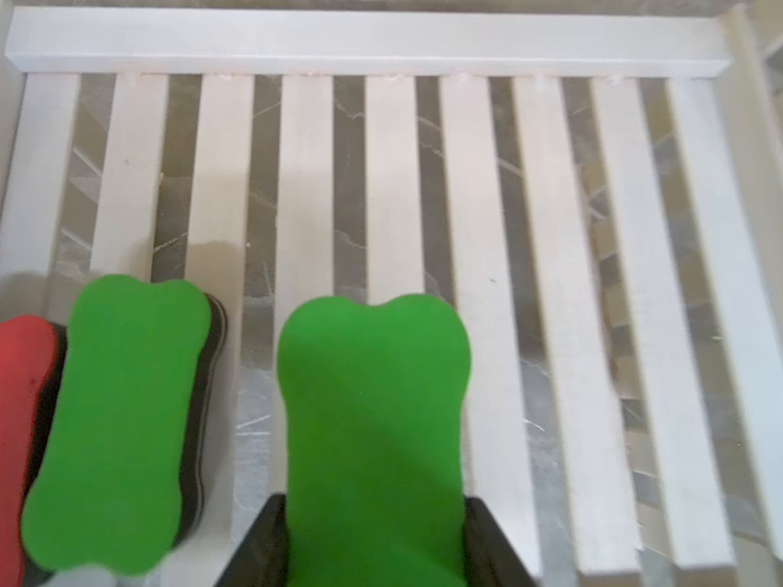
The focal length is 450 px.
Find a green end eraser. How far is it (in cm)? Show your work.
Position in the image: (375, 366)
Edge pixels: (287, 489), (462, 489)
Apparent size = 462 - 287 = 175 px
Actual size: about 3.1 cm
Depth = focal length * actual size / apparent size = 450 * 3.1 / 175 = 8.0 cm
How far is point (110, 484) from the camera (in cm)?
11.6
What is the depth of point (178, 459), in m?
0.120
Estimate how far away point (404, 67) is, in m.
0.173
